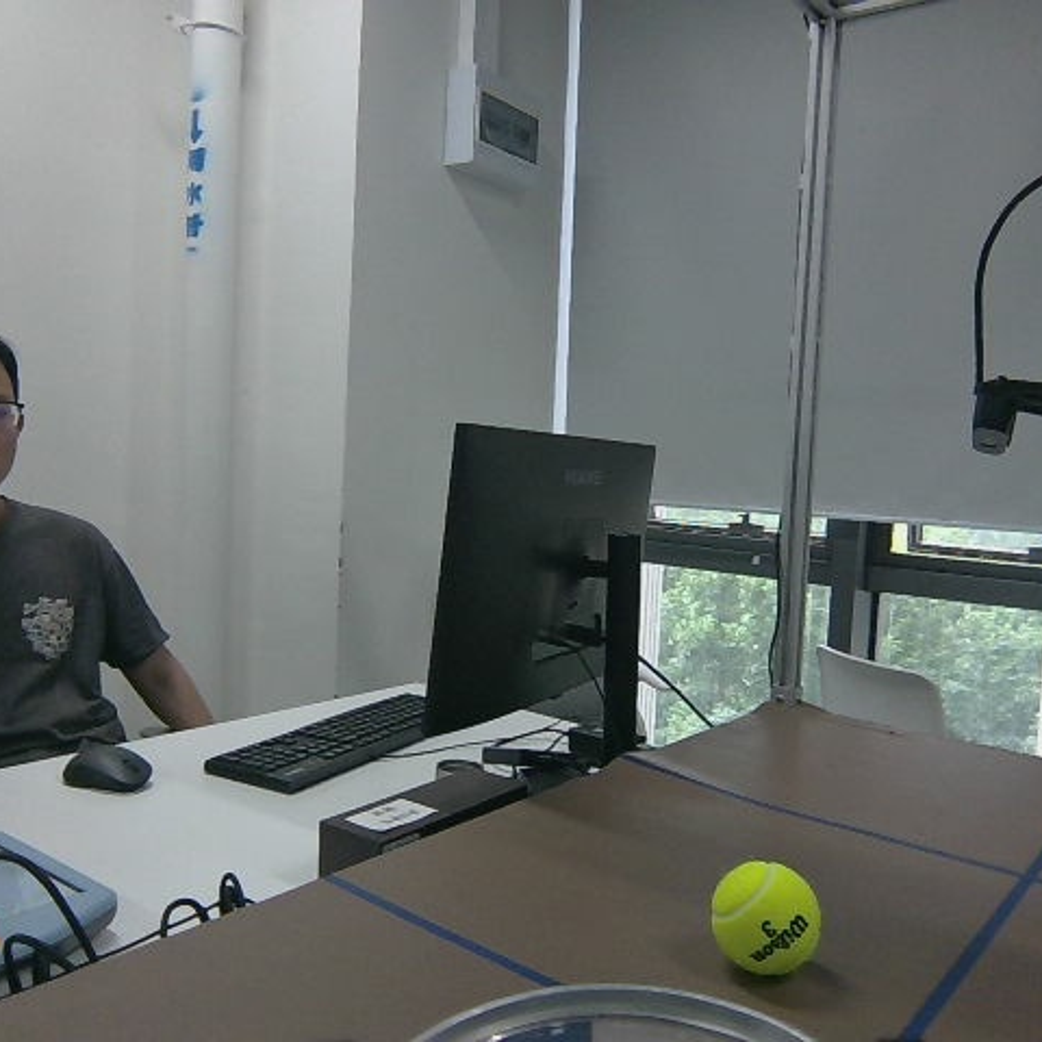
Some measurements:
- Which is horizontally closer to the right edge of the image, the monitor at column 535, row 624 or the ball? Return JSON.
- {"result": "the ball"}
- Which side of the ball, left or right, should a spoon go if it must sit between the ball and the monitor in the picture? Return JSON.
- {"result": "left"}
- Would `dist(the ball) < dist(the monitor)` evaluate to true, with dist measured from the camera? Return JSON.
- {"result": "yes"}
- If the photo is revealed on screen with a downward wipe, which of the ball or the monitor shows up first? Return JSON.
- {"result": "the monitor"}
